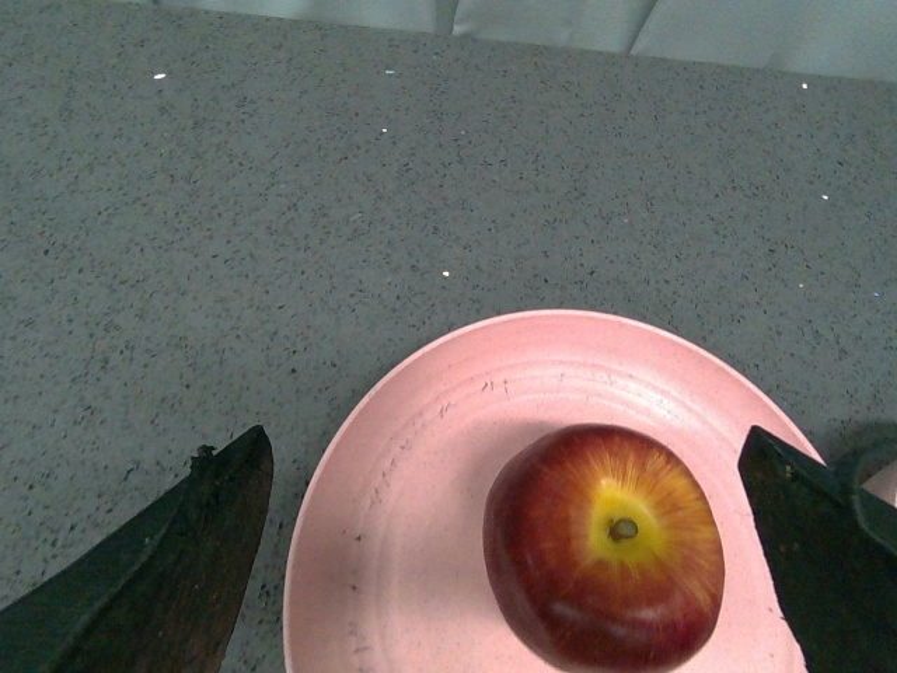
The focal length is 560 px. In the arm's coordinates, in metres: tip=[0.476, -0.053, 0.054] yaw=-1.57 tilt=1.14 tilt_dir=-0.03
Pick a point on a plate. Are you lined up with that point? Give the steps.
Plate: at (387, 585)
Spot straight below the gripper: (442, 598)
Offset right in the picture ≈ -0.021 m
Offset up in the picture ≈ 0.004 m
Picture right, in the arm's axes = (cos(yaw), sin(yaw)) = (cos(-1.57), sin(-1.57)) = (0.001, -1.000)
Picture up, in the arm's axes = (-sin(yaw), cos(yaw)) = (1.000, 0.001)
Move = offset right × picture right + offset up × picture up = -0.021 × (0.001, -1.000) + 0.004 × (1.000, 0.001) = (0.004, 0.021) m
New position = tip + move = (0.476, -0.053) + (0.004, 0.021) = (0.480, -0.032) m
Length of the move = √(0.004² + 0.021²) = 0.021 m
Lined up (within 0.02 m)? 0.021 ≥ 0.02, so no
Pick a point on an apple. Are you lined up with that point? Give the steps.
Apple: at (603, 547)
Spot straight below the gripper: (442, 598)
Offset right in the picture ≈ 0.042 m
Offset up in the picture ≈ 0.003 m
Picture right, in the arm's axes = (cos(yaw), sin(yaw)) = (cos(-1.57), sin(-1.57)) = (0.001, -1.000)
Picture up, in the arm's axes = (-sin(yaw), cos(yaw)) = (1.000, 0.001)
Move = offset right × picture right + offset up × picture up = 0.042 × (0.001, -1.000) + 0.003 × (1.000, 0.001) = (0.003, -0.042) m
New position = tip + move = (0.476, -0.053) + (0.003, -0.042) = (0.479, -0.095) m
Length of the move = √(0.003² + (-0.042)²) = 0.042 m
Lined up (within 0.02 m)? 0.042 ≥ 0.02, so no
